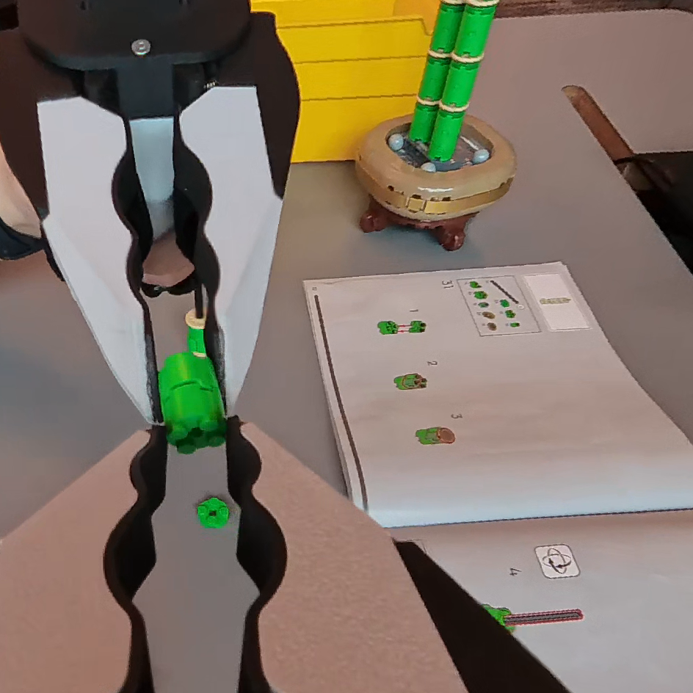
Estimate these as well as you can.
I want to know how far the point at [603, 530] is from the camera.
About 12.3 in.
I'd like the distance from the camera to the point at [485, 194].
About 17.5 in.
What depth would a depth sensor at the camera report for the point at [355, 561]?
About 3.5 in.
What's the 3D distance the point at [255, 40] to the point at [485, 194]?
About 10.2 in.
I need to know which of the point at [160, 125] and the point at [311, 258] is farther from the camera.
The point at [311, 258].
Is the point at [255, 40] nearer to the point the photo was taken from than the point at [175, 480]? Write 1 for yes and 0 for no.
1
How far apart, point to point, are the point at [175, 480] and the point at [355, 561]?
About 9.2 in.
